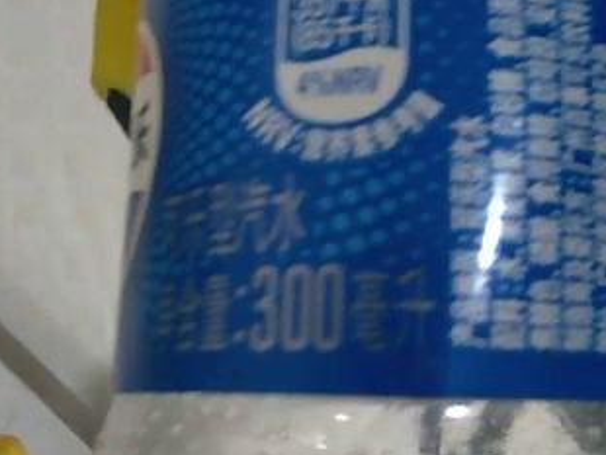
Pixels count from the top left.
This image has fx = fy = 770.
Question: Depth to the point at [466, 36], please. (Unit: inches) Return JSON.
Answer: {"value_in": 2.4}

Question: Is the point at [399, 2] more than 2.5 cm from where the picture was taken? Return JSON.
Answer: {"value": true}

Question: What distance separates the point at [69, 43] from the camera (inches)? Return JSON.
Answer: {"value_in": 26.8}

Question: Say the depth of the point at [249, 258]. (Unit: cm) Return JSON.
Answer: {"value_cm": 6.0}

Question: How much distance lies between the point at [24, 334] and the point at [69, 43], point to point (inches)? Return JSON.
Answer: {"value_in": 11.2}

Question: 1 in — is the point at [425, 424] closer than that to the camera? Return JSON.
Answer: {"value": false}

